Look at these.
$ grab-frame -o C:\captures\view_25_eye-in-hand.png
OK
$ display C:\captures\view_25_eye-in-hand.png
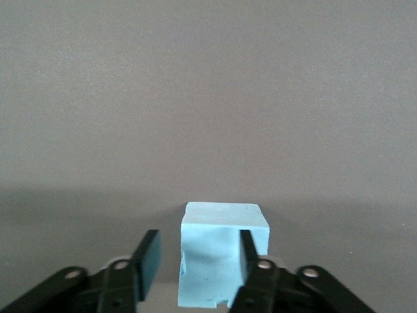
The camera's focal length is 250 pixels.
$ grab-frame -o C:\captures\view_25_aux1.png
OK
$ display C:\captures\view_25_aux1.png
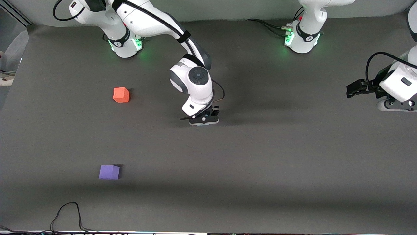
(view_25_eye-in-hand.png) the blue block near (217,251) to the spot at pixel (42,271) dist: 17.3 cm
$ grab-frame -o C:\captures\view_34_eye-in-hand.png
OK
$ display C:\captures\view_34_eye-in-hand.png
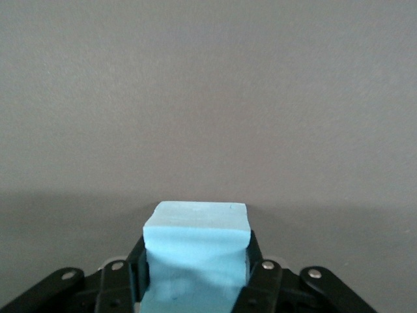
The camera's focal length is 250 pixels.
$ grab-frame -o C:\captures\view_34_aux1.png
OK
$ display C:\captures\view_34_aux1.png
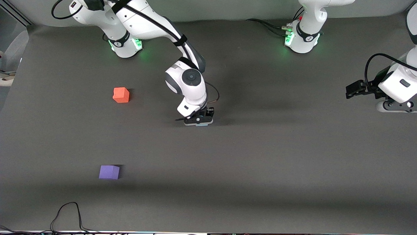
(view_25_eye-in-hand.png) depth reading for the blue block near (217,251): 17.2 cm
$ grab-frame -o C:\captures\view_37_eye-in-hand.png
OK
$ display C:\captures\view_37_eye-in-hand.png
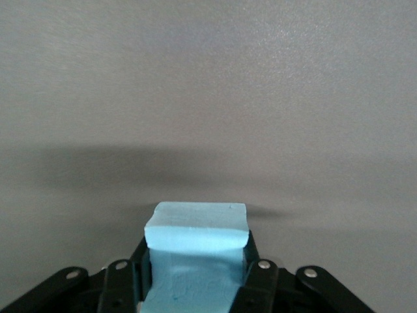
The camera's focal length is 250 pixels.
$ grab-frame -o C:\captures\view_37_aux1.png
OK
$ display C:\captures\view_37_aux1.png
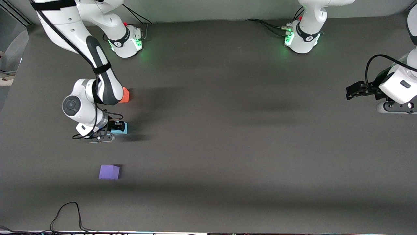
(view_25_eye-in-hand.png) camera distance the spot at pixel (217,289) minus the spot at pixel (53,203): -5.1 cm
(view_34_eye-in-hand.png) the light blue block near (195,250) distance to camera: 14.1 cm
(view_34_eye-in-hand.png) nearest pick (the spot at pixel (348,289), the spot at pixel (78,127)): The spot at pixel (348,289)
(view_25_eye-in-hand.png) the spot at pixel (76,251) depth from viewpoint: 22.8 cm
